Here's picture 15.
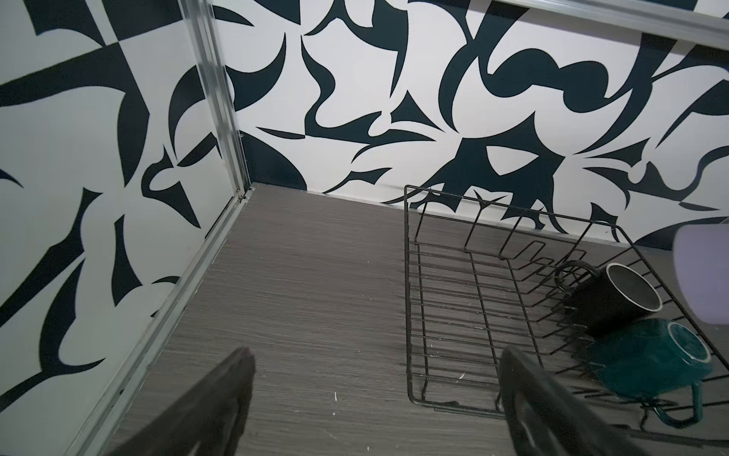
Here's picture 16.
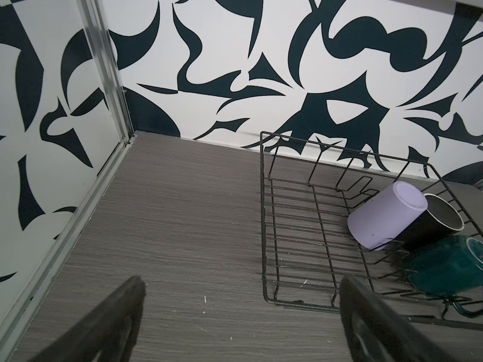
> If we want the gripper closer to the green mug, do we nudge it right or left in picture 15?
Right
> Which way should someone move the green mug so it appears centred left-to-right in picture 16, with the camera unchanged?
Left
